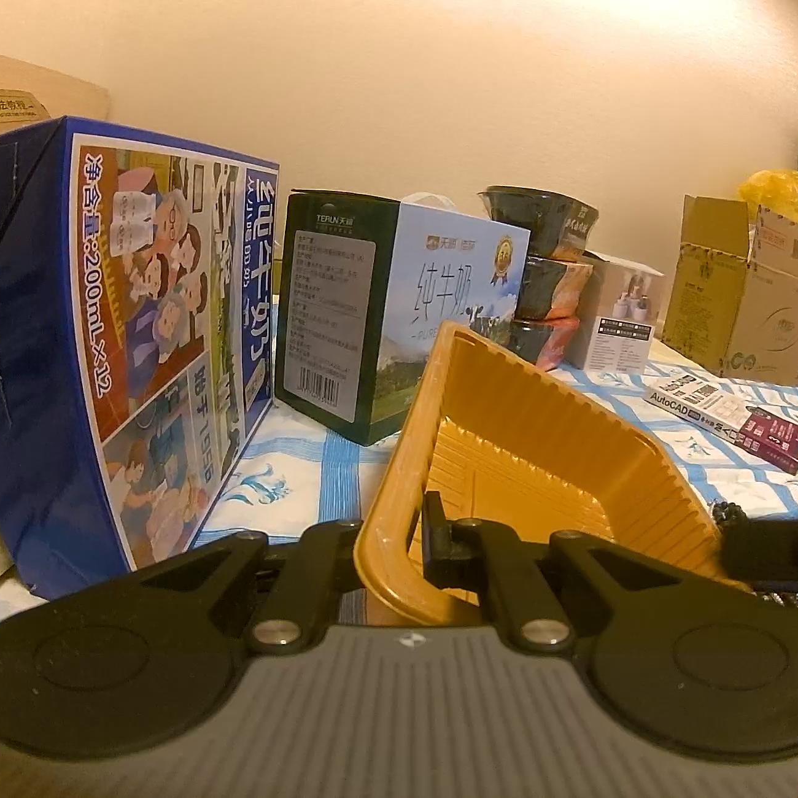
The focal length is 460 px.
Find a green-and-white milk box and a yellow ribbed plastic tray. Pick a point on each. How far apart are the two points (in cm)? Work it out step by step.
Green-and-white milk box: at (387, 307), depth ~ 34.2 cm
Yellow ribbed plastic tray: at (522, 455), depth ~ 34.4 cm
Gap across the image ~ 15.3 cm
Depth gap = 34.4 - 34.2 = 0.2 cm
Total distance = sqrt(gap across the image**2 + depth gap**2) = sqrt(15.3**2 + 0.2**2) = 15.3 cm
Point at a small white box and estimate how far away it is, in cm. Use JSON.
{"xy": [620, 320], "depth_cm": 66.9}
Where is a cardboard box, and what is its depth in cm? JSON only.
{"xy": [749, 295], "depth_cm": 77.8}
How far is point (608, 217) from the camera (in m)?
1.212
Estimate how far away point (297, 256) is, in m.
0.377
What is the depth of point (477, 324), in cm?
47.6
